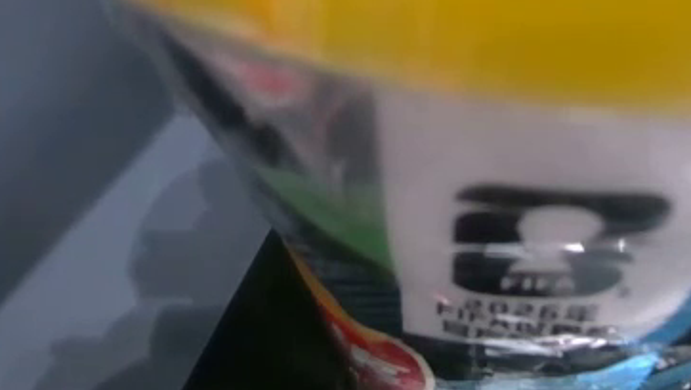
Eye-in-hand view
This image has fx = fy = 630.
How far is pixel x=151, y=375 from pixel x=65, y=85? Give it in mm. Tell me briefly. Between pixel x=151, y=375 and pixel x=65, y=85, the distance is 135 mm.
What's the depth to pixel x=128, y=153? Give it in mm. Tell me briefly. Pixel x=128, y=153 has a depth from the camera of 275 mm.
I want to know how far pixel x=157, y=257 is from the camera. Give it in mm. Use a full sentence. The distance between the camera and pixel x=157, y=257 comes out to 255 mm.
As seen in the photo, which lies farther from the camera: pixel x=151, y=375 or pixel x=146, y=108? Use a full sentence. Seen from the camera, of pixel x=151, y=375 and pixel x=146, y=108 the further one is pixel x=146, y=108.
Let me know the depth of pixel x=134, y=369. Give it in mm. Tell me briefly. Pixel x=134, y=369 sits 238 mm from the camera.
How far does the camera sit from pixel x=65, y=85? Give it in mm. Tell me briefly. From the lens, pixel x=65, y=85 is about 290 mm away.
